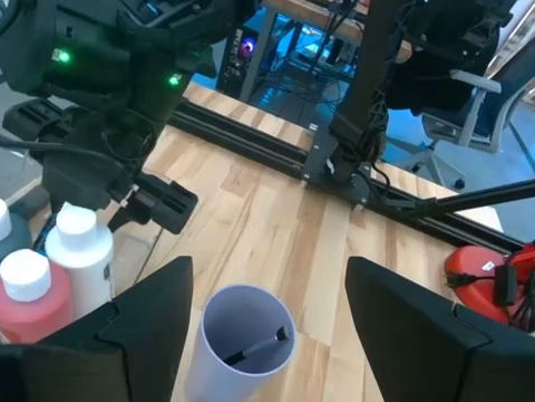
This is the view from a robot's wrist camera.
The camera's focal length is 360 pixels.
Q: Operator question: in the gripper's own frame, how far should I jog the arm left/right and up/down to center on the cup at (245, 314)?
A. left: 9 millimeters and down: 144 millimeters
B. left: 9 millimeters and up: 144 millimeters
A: A.
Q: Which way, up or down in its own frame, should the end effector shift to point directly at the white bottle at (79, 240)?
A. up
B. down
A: B.
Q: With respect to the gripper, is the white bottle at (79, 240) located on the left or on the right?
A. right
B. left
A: B.
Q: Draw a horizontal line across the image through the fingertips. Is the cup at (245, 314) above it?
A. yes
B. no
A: B.
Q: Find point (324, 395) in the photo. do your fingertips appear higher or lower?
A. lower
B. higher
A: B.
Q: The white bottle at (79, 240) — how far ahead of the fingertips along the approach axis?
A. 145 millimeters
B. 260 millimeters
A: A.
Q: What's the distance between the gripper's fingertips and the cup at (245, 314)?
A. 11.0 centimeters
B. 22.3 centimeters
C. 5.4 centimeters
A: B.
